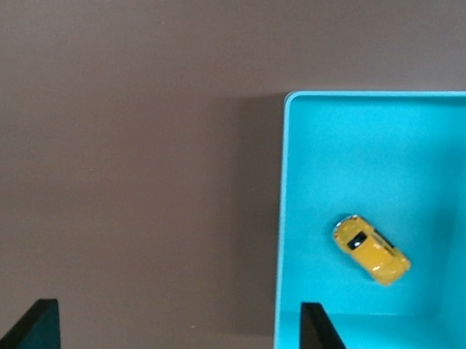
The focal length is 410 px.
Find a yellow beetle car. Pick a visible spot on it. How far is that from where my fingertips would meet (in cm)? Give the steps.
Where the fingertips would meet: at (183, 311), depth ≈ 16.4 cm
Yellow beetle car: at (357, 237), depth ≈ 49.1 cm
Forward = object depth - fingertip depth = 49.1 - 16.4 = 32.7 cm
Right of the fingertips ≈ 18.8 cm
Down from the fingertips ≈ 3.1 cm
Distance = sqrt(forward^2 + right^2 + down^2) = sqrt(32.7^2 + 18.8^2 + 3.1^2) = 37.8 cm
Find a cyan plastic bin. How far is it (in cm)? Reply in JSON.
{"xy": [434, 166], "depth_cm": 49.5}
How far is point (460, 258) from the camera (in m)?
0.488
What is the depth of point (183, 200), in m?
0.529
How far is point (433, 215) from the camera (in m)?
0.510
